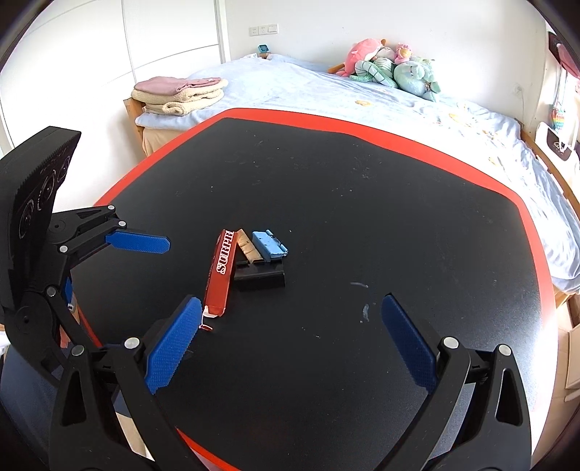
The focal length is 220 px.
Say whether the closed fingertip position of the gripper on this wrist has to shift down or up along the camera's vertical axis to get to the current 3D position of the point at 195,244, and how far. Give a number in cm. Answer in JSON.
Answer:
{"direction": "up", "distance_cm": 2.7}

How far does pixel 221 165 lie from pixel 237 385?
0.283m

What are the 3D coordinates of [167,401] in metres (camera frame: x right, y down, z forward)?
(-0.093, 0.127, 0.116)

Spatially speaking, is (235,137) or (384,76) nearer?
(235,137)

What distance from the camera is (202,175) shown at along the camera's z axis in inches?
11.57

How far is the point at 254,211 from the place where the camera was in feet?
0.793

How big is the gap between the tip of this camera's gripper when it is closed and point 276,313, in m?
0.048

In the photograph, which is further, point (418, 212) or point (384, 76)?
point (384, 76)

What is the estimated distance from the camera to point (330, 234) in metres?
0.218

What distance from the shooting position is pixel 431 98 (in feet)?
2.691

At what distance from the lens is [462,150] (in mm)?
487

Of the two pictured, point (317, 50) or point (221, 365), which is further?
point (317, 50)

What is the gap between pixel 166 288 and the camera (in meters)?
0.182

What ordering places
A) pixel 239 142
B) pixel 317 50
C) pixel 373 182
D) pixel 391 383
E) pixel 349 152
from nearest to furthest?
pixel 391 383, pixel 373 182, pixel 349 152, pixel 239 142, pixel 317 50

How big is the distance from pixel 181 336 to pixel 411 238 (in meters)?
0.221

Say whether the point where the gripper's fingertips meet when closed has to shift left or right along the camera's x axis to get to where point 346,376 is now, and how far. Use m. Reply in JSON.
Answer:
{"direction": "right", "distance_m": 0.039}

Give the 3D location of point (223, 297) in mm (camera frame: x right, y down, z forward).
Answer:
(-51, 48, 163)

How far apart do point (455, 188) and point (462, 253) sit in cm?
13.0

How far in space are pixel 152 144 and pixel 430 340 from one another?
1051mm

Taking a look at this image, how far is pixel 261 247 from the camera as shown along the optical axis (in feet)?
0.645

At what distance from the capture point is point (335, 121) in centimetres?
40.1

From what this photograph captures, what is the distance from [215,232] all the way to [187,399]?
16.2 centimetres

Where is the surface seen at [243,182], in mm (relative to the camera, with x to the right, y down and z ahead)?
(-59, -67, 276)

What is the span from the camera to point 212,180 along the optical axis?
0.931 ft

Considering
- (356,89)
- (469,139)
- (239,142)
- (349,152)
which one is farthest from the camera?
(356,89)

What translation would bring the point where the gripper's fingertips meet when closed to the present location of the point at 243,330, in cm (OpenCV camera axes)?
(-3.7, 3.7, 3.0)

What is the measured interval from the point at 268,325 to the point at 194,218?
0.489ft
